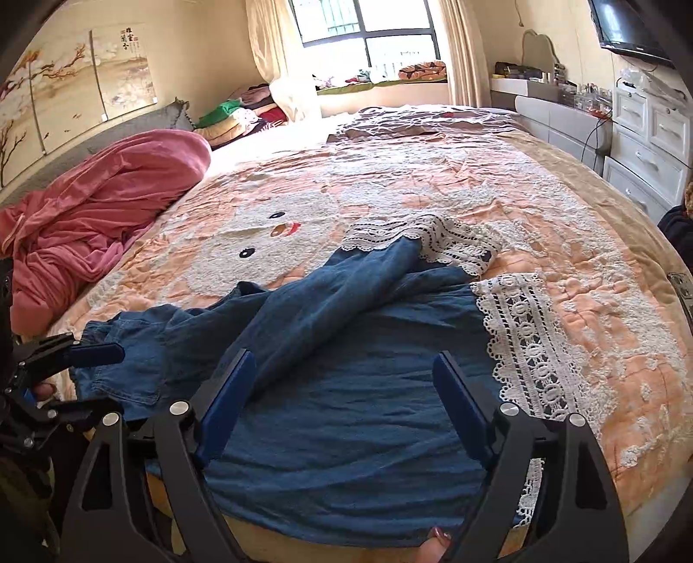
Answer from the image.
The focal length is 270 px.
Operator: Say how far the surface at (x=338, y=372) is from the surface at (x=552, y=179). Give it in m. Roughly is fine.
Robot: They're about 0.51 m apart.
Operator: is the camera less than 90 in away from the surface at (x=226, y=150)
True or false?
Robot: True.
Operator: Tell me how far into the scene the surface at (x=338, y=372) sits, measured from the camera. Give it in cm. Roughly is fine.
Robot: Roughly 19 cm from the viewpoint.
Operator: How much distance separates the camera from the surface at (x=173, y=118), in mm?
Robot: Close to 1545 mm.
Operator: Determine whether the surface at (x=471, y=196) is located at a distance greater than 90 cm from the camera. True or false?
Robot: False.
